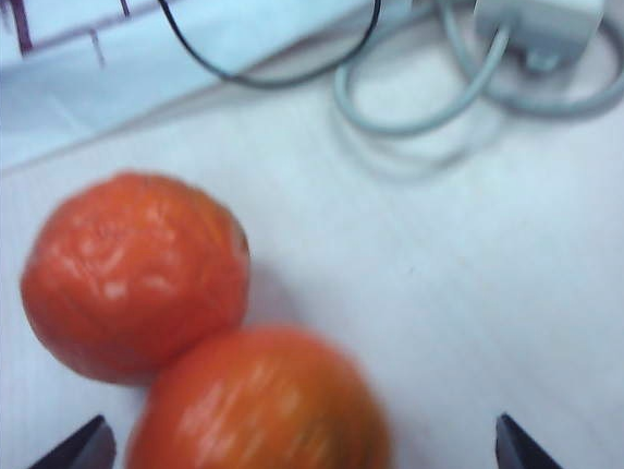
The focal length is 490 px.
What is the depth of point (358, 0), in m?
0.257
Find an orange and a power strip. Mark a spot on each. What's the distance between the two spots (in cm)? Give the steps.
Orange: pixel (136, 273), depth: about 14.9 cm
Power strip: pixel (552, 7), depth: about 22.9 cm
Offset across the image: about 19.5 cm
Depth offset = 22.9 - 14.9 = 8.0 cm
Distance = sqrt(offset across the image^2 + depth offset^2) = sqrt(19.5^2 + 8.0^2) = 21.1 cm
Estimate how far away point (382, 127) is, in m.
0.238
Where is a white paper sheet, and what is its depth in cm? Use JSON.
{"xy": [105, 60], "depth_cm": 26.2}
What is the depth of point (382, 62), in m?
0.273
